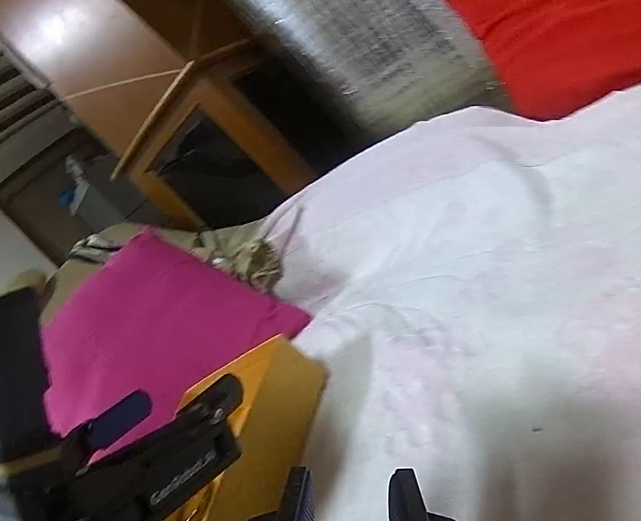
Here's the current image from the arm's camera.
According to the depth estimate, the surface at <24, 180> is 403.5 cm from the camera.
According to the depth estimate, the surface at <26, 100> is 337.8 cm from the camera.
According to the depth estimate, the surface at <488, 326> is 30.5 cm from the camera.
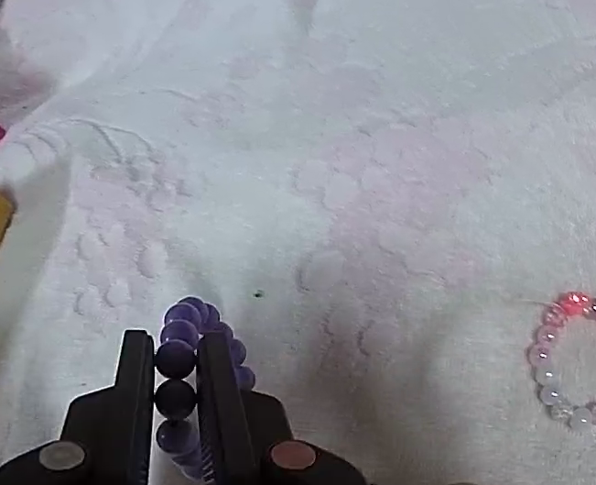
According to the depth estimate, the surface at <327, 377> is 22.2 cm from the camera.
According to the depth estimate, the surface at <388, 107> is 29.5 cm from the camera.
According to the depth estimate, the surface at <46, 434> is 24.7 cm from the camera.
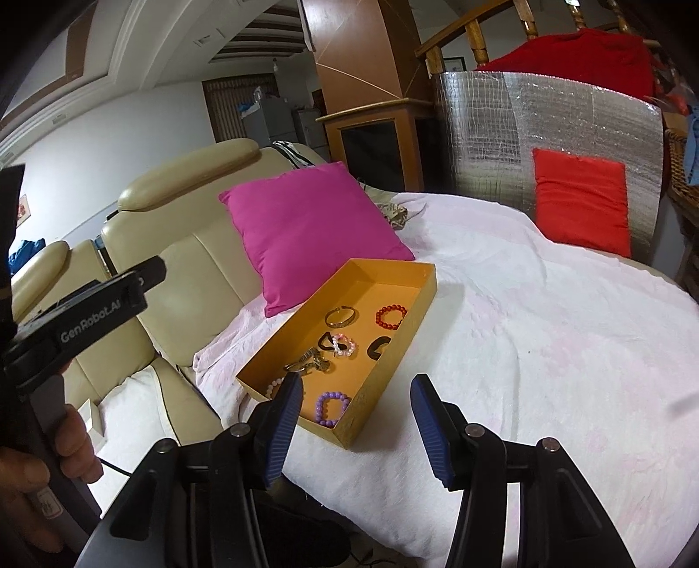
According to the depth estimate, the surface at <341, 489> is 29.5 cm from the camera.
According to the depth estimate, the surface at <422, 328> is 46.4 cm from the camera.
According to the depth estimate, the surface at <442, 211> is 74.3 cm from the camera.
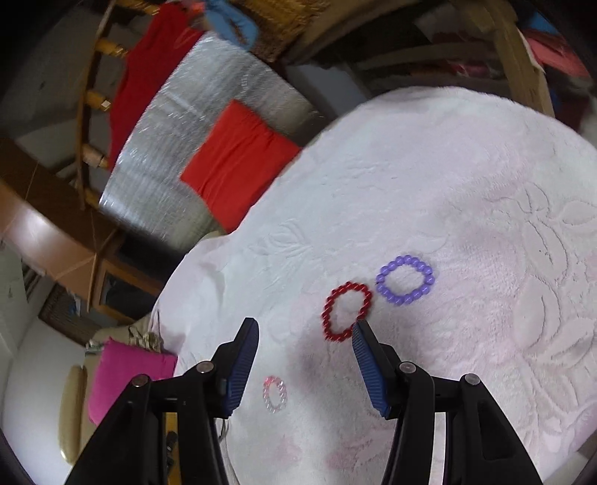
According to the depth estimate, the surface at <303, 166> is 52.1 cm from the camera.
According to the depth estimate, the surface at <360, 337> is 10.2 cm from the camera.
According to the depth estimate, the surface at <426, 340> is 16.5 cm from the camera.
